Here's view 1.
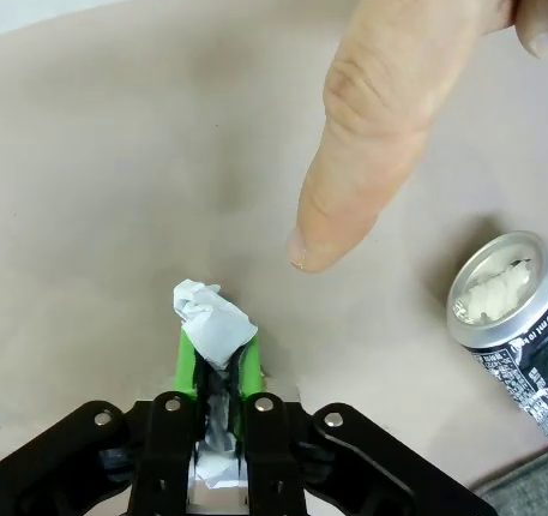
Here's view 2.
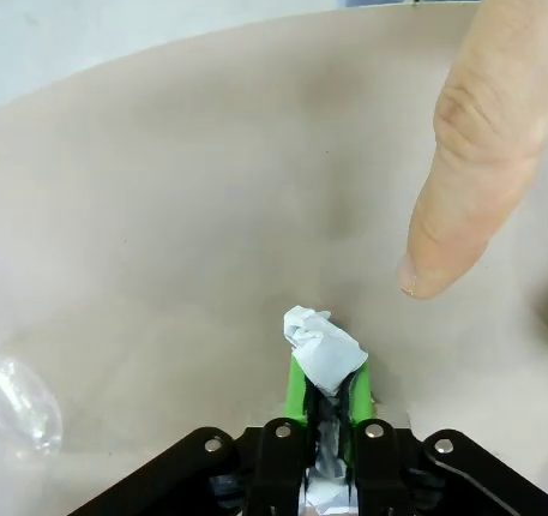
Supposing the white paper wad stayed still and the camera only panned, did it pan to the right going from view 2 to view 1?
yes
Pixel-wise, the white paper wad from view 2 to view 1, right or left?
left
